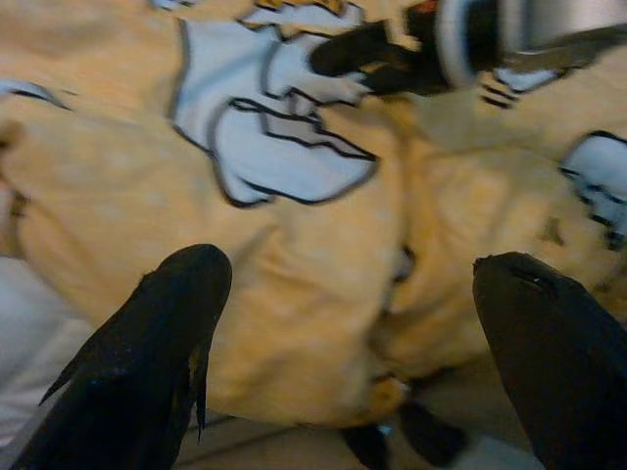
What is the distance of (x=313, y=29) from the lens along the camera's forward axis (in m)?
0.363

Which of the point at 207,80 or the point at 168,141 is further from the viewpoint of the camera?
the point at 207,80

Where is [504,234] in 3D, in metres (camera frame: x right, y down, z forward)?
(0.151, -0.001, 0.322)

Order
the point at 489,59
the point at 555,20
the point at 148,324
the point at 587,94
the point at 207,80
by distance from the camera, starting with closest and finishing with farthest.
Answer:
the point at 148,324 < the point at 555,20 < the point at 489,59 < the point at 207,80 < the point at 587,94

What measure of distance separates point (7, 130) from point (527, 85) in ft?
1.302

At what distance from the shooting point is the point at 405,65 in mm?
270

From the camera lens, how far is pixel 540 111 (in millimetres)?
352

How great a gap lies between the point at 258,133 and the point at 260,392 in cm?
17.7

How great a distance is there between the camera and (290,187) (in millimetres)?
260

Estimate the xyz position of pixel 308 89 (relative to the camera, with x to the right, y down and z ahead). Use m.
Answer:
(-0.007, -0.117, 0.318)

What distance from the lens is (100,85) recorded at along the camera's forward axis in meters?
0.287

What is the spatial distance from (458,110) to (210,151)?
207 millimetres

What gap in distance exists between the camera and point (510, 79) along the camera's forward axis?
362 mm

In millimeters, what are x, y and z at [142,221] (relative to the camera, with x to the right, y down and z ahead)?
(-95, -8, 217)

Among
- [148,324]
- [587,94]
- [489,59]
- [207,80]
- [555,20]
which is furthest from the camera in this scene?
[587,94]

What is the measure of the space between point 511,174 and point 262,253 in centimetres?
22.9

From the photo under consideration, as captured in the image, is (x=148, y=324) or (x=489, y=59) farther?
(x=489, y=59)

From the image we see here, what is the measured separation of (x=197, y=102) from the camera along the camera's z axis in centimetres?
29.7

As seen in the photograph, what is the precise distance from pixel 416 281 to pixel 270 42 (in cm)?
23.4

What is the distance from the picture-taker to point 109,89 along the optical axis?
286 mm

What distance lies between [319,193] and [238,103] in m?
0.102

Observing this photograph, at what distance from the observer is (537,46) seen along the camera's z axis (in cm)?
22.0
